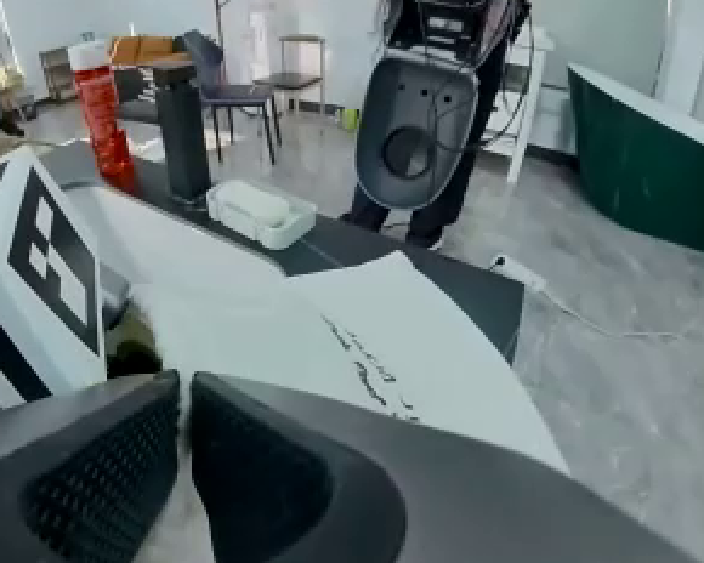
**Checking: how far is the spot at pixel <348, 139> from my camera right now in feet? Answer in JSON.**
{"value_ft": 8.2}

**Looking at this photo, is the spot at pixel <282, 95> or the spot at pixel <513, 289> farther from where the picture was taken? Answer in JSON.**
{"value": "spot at pixel <282, 95>"}

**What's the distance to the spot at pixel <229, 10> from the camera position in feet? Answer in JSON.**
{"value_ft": 8.1}

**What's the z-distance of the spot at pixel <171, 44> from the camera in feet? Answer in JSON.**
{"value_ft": 9.4}

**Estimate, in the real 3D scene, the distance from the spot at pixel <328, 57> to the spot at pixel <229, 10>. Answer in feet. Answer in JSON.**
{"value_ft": 3.3}

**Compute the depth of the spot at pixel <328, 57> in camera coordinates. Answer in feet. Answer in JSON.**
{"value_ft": 8.4}

